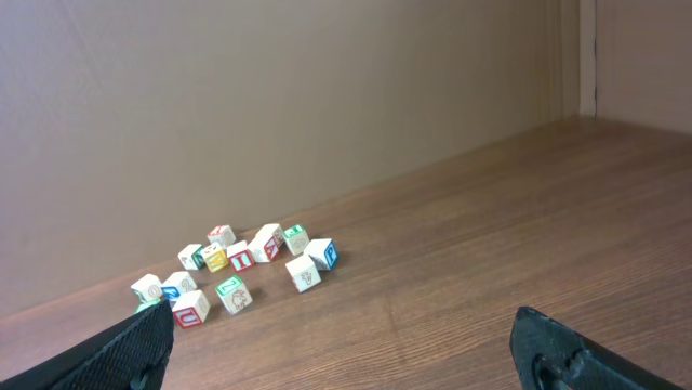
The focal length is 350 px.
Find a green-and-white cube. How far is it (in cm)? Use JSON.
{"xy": [296, 238], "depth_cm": 50.4}
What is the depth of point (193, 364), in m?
0.375
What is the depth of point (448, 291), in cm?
36.2
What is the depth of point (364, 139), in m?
0.620
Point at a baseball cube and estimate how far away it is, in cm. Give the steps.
Pixel: (231, 290)
Endpoints: (226, 281), (243, 308)
Span in the image = √((243 − 226)² + (308 − 281)²) = 32 px
True span ≈ 3.9 cm
Depth = focal length × true span / span in the image = 350 × 3.9 / 32 = 42.7 cm
